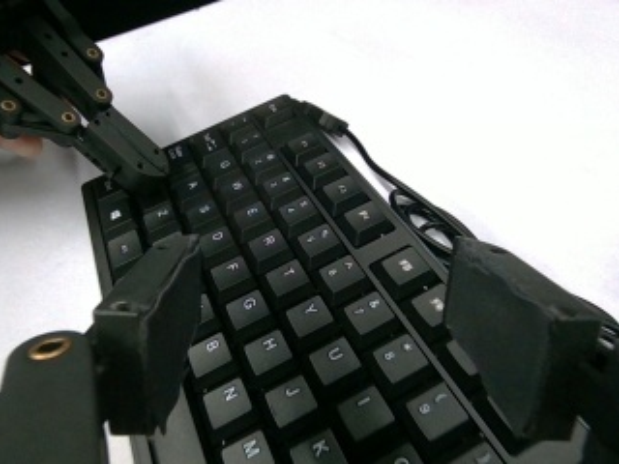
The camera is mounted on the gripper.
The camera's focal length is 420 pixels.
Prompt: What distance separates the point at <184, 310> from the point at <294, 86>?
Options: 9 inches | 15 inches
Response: 9 inches

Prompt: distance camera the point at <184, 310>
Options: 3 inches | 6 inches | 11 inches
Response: 3 inches

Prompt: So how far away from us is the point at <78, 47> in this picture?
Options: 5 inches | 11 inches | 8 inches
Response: 8 inches

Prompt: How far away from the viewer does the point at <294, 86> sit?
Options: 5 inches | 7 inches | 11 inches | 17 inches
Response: 11 inches

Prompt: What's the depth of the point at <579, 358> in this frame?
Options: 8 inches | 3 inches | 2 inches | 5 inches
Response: 3 inches

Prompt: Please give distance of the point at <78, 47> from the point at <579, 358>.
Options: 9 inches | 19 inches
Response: 9 inches

